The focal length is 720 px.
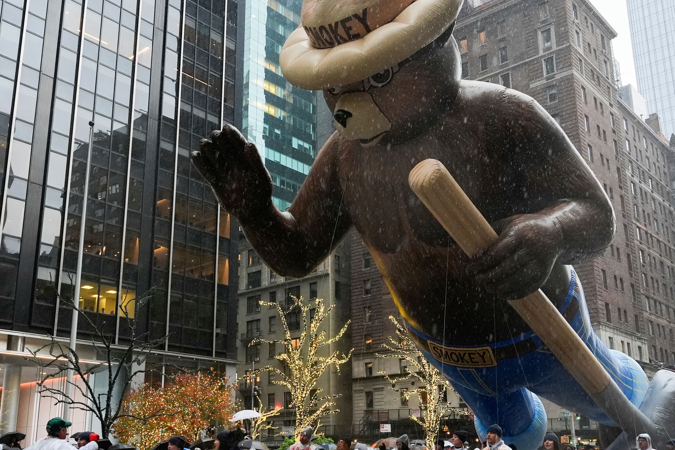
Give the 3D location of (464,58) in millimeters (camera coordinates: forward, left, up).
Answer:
(45345, -8006, 10492)

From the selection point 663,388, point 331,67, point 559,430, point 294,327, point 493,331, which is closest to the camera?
point 331,67

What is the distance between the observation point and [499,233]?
203 inches

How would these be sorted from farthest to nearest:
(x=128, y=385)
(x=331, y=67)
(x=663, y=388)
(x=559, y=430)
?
(x=559, y=430) → (x=128, y=385) → (x=663, y=388) → (x=331, y=67)

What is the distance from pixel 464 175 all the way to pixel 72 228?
93.0 feet

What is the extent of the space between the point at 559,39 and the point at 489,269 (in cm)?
4514

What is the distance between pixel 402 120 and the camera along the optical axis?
5.44 metres

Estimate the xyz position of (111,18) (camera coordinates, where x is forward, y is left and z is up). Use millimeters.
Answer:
(35289, 10830, 9910)

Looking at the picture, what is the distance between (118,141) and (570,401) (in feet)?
99.2

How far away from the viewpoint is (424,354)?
6815mm

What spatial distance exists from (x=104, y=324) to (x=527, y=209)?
27.9 metres

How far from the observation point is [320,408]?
4141 centimetres

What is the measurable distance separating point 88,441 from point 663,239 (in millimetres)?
68579

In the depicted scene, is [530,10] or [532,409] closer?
[532,409]

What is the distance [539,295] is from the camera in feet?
17.0

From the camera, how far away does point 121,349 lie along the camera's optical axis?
31.1m

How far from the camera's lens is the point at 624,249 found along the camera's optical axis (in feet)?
175

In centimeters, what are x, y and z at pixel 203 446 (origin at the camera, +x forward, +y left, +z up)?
(1272, 238, -395)

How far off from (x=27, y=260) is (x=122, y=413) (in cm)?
730

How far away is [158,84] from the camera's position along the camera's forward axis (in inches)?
1440

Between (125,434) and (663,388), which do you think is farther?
(125,434)

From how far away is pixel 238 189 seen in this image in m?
5.83

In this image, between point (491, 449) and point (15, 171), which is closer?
point (491, 449)
